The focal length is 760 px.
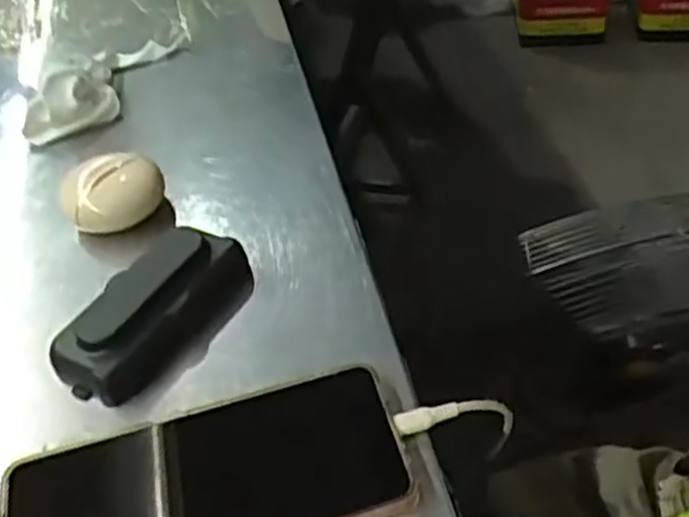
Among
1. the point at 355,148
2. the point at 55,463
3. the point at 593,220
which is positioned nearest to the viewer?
the point at 55,463

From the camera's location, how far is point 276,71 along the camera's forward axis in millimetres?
569

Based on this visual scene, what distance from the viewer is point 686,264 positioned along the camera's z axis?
0.89 m

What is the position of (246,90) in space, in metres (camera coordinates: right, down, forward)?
(-0.068, -0.119, 0.546)

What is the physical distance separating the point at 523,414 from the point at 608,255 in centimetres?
36.7

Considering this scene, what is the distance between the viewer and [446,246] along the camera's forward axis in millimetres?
1814

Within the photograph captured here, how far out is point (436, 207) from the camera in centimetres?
169.6

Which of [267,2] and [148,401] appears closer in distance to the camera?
[148,401]

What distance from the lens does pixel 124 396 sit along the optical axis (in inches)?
14.93

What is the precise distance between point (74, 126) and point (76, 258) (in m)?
0.11

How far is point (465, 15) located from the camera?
1.86 meters

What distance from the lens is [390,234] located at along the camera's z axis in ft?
5.74

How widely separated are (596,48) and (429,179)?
537 millimetres

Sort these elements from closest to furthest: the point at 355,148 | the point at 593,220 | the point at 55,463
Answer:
the point at 55,463
the point at 593,220
the point at 355,148

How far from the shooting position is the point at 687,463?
470mm

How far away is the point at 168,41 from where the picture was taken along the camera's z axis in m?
0.62

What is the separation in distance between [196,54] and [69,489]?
0.36 metres

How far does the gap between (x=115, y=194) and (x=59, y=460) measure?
0.17m

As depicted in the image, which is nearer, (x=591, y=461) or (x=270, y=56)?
(x=591, y=461)

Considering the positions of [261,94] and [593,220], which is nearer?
[261,94]

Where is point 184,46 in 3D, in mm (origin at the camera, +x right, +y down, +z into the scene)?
(-122, -164, 606)

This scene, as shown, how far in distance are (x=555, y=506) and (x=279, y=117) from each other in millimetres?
318

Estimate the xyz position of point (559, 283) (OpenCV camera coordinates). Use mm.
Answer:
(215, 25, 739)
